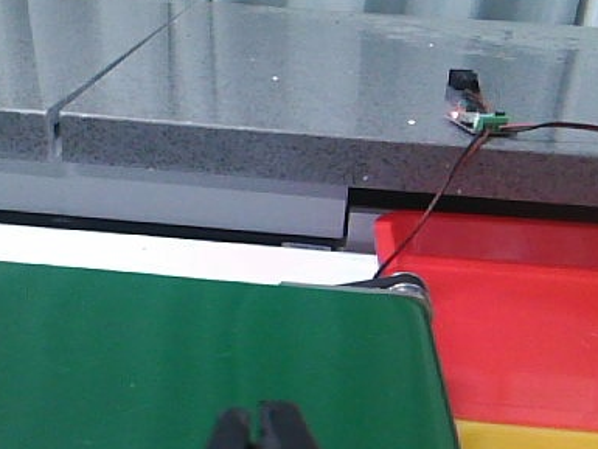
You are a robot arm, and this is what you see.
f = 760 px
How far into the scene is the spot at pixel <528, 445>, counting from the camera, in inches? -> 14.5 inches.
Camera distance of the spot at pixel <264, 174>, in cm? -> 57.4 centimeters.
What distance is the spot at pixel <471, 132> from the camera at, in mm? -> 587 millimeters.
